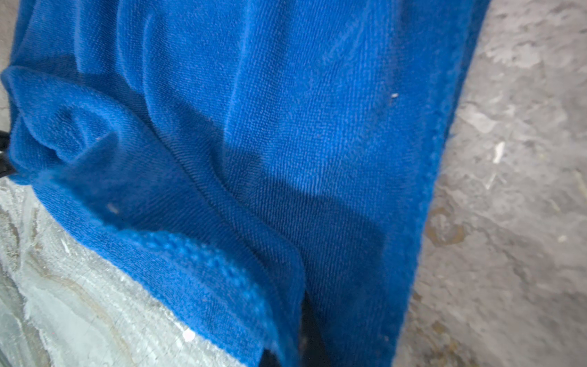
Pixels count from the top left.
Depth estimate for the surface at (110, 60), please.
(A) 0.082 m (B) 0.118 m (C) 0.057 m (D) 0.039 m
(B)
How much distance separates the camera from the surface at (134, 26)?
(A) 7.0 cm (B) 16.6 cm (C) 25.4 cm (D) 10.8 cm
(D)
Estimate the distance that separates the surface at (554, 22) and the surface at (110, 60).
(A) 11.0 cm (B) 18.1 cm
(B)
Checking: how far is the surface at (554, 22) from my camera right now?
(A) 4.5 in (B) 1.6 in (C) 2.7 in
(C)
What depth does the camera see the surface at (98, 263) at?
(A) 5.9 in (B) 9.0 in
(A)
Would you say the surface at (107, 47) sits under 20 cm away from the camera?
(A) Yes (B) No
(A)
